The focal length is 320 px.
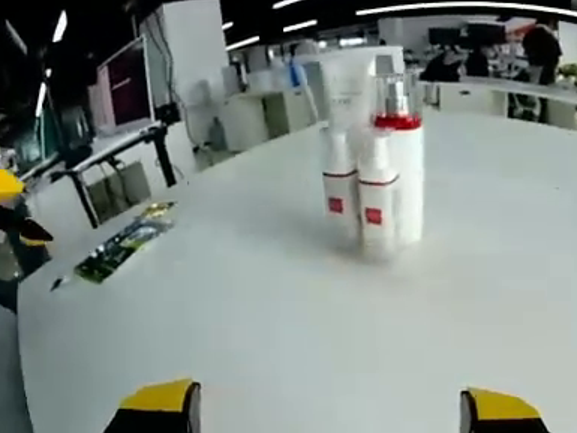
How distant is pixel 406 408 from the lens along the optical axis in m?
0.148

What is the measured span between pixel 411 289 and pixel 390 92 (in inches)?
6.47

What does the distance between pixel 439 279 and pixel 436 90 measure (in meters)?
2.255

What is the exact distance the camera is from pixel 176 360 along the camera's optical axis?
0.713 ft

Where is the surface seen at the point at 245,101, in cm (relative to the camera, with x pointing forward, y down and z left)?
(364.4, -139.5, 54.6)

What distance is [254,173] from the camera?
1.970 feet

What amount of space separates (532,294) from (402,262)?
122 mm

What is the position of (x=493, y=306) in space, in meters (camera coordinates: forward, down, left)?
(0.196, 0.066, -0.154)

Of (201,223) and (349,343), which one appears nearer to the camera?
(349,343)

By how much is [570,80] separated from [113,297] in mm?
5820

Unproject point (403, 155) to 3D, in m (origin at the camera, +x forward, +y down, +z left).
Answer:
(0.245, -0.052, -0.093)

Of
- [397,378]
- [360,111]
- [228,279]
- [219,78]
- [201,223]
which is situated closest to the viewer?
[397,378]

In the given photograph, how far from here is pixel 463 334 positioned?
0.183 metres

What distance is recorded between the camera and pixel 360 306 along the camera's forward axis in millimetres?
233

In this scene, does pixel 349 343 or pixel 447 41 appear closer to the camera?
pixel 349 343

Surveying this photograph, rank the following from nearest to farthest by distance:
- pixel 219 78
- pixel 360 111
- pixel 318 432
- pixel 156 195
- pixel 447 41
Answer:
pixel 318 432
pixel 360 111
pixel 156 195
pixel 219 78
pixel 447 41

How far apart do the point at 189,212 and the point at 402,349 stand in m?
0.393

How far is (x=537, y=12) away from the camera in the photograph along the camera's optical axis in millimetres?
3163

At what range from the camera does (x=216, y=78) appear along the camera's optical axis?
3797 mm

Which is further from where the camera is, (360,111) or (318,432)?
(360,111)

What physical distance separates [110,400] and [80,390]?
0.042m

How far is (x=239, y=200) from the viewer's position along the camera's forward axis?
491 mm

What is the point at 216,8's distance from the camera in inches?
158.42
